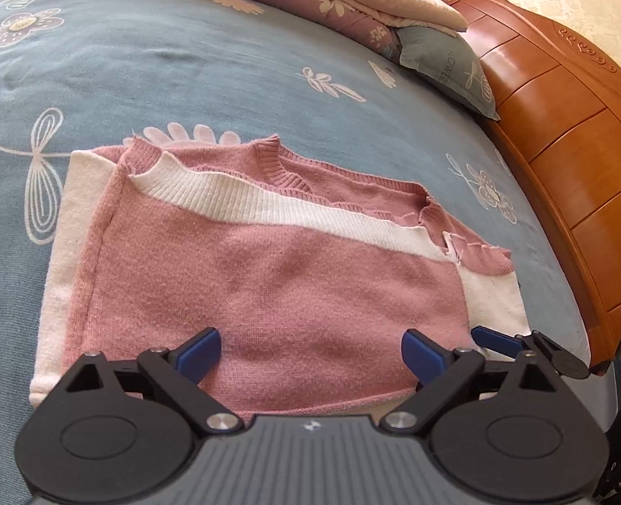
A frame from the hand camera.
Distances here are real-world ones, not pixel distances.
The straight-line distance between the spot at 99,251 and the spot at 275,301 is 101 millimeters.
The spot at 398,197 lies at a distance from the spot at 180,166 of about 224 millimeters.
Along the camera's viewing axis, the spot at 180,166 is 185 millimeters out.
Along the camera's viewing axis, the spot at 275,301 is 168 millimeters out.
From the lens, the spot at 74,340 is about 104 millimeters away.
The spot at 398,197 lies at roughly 317 millimeters from the camera.
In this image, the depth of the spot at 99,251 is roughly 129 millimeters.
